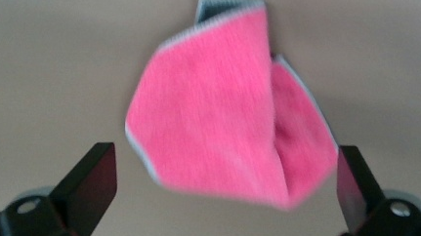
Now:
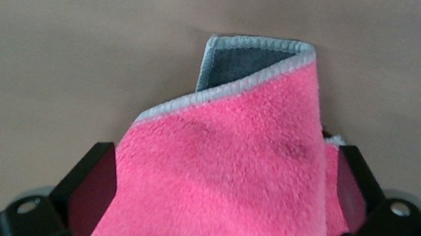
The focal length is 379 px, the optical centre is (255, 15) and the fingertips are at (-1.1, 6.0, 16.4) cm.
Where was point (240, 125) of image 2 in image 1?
[220, 45]
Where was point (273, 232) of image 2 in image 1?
[242, 111]
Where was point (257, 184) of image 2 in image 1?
[231, 82]
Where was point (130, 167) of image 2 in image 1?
[154, 82]
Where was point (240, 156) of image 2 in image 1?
[221, 65]
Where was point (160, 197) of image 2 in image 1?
[173, 100]
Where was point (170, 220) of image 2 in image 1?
[179, 115]
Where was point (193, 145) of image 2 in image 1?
[193, 62]
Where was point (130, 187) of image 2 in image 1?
[154, 96]
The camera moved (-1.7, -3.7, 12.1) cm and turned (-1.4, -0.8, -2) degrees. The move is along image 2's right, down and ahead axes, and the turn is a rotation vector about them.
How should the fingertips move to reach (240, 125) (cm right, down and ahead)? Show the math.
In image 1: (220, 45)
Lens distortion: small
Without the rotation = (220, 45) rotated by (1.4, 0.8, 2) degrees = (225, 35)
Disparity in y = 35 - 125 = -90 px
Pixels from centre = 35 - 15 = 20 px
Depth = (focal length · move down - pixels from centre · move ahead) / disparity = (379 · (-3.7) - 20 · 12.1) / (-90) = (-1402.3 - 242) / (-90) = -1644.3 / (-90) = 18.3 cm
Right of the camera = (x - centre x) · depth / focal length = (240 - 255) · 18.3 / 379 = -0.7 cm
Down from the camera = (y - centre y) · depth / focal length = (125 - 15) · 18.3 / 379 = 5.3 cm
From the fingertips = (right, down, depth) - fingertips = (-0.7, 5.3, 18.3) - (-1.1, 6.0, 16.4) = (0.4, -0.7, 1.9) cm
Between the fingers? no
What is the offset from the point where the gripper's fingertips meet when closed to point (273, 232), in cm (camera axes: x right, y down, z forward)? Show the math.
In image 1: (242, 111)
Lens distortion: small
Without the rotation = (242, 111) rotated by (1.4, 0.8, 2) degrees = (244, 101)
Disparity in y = 101 - 232 = -131 px
Pixels from centre = 101 - 15 = 86 px
Depth = (focal length · move down - pixels from centre · move ahead) / disparity = (379 · (-3.7) - 86 · 12.1) / (-131) = (-1402.3 - 1040.6) / (-131) = -2442.9 / (-131) = 18.6 cm
Right of the camera ≈ 0.9 cm
Down from the camera ≈ 10.8 cm
From the fingertips = (right, down, depth) - fingertips = (0.9, 10.8, 18.6) - (-1.1, 6.0, 16.4) = (2.0, 4.8, 2.2) cm
Between the fingers? no
